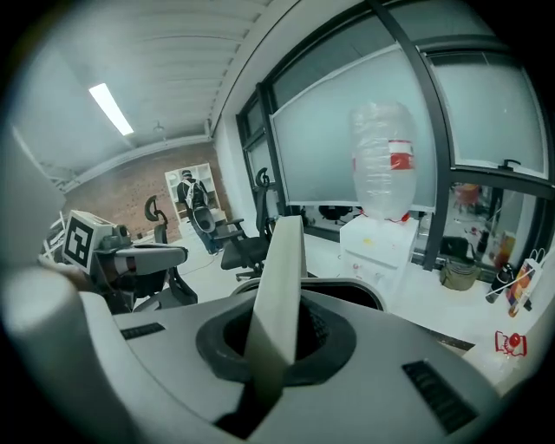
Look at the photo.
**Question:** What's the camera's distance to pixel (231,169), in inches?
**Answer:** about 95.9 inches

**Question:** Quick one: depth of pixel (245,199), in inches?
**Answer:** about 100.1 inches

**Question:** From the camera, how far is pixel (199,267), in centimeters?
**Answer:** about 206.6 centimeters

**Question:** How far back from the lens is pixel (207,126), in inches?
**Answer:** about 95.8 inches

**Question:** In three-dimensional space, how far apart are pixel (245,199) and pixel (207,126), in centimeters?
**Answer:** about 206.5 centimeters

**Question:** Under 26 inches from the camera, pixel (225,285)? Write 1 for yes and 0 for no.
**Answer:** 0

